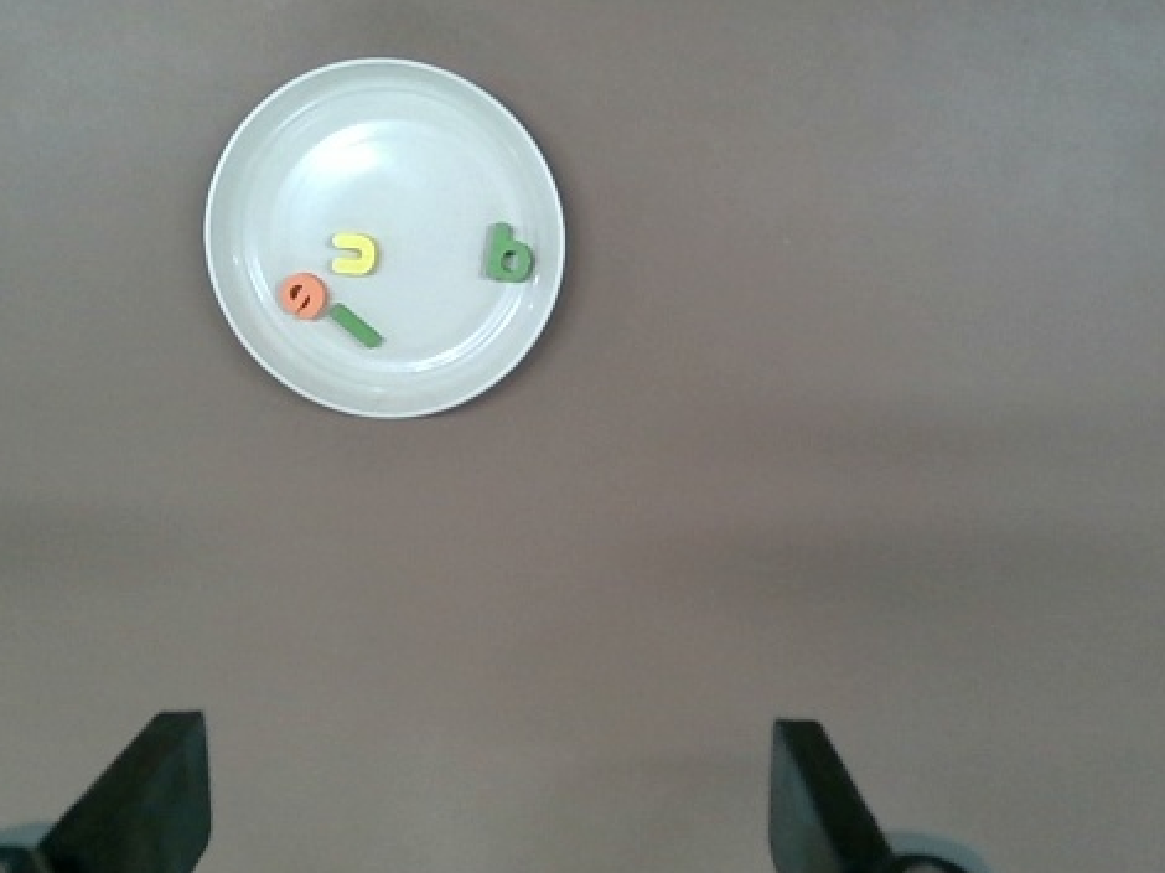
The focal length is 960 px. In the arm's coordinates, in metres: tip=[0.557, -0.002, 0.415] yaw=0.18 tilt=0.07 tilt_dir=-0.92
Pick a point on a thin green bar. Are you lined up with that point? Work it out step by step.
Thin green bar: pixel (343, 313)
Where the gripper would land: (515, 368)
Error right in the picture: about -0.099 m
Error up in the picture: about 0.035 m
Picture right, in the arm's axes = (cos(yaw), sin(yaw)) = (cos(0.18), sin(0.18)) = (0.984, 0.179)
Picture up, in the arm's axes = (-sin(yaw), cos(yaw)) = (-0.179, 0.984)
Move = error right * picture right + error up * picture up = -0.099 * (0.984, 0.179) + 0.035 * (-0.179, 0.984) = (-0.104, 0.017) m
New position = tip + move = (0.557, -0.002) + (-0.104, 0.017) = (0.453, 0.015) m
Distance to move = sqrt((-0.104)^2 + 0.017^2) = 0.105 m
Lined up (within 0.02 m)? 0.105 >= 0.02, so no
